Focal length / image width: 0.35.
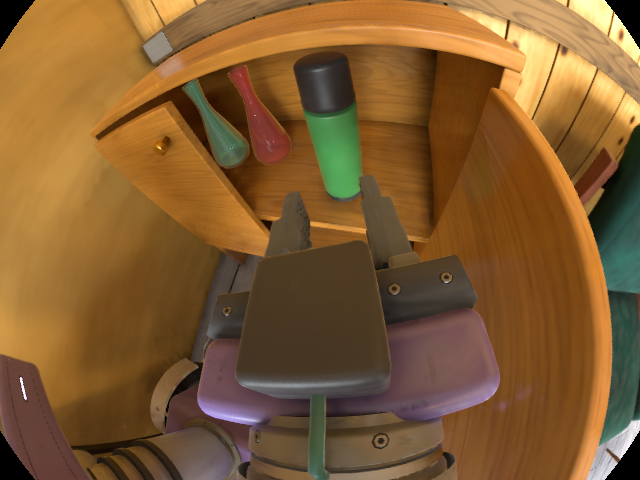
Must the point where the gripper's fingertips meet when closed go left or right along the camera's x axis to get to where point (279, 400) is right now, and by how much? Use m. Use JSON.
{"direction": "left", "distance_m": 0.020}

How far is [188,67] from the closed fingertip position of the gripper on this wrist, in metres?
0.213

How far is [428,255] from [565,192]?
0.880 feet

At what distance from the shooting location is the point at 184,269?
0.799m

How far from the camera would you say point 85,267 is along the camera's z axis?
1.255 ft

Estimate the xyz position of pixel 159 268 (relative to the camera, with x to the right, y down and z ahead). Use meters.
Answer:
(-0.588, 0.104, 0.672)

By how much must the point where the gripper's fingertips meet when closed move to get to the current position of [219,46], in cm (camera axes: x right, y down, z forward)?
(-12.6, -19.7, 1.8)

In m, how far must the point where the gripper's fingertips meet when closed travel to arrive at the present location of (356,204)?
0.273

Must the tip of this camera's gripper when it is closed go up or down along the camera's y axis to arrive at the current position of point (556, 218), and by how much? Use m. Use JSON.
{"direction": "down", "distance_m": 0.018}

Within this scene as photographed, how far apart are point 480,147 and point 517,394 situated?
176mm

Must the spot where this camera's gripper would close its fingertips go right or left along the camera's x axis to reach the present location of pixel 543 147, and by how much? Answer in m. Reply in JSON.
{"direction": "right", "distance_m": 0.111}

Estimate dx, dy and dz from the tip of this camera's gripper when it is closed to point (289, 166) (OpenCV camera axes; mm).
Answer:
(-80, -143, 345)

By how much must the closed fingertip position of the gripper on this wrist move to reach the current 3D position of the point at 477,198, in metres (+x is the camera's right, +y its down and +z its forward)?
(0.122, -0.006, -0.003)

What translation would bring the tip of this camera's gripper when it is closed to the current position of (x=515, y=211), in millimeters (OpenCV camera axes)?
(111, 11, -55)

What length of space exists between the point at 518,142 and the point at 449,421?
250 mm

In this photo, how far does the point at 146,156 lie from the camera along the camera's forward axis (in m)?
0.296

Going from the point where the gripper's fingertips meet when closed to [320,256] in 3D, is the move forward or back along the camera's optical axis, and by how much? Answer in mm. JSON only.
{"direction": "back", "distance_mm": 100}

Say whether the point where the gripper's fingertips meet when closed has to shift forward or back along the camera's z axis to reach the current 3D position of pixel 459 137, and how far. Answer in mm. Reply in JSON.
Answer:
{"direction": "forward", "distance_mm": 77}

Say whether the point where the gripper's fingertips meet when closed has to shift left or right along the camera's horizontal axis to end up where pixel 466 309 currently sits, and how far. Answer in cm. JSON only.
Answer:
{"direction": "right", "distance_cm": 3.4}

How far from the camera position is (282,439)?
0.037 m
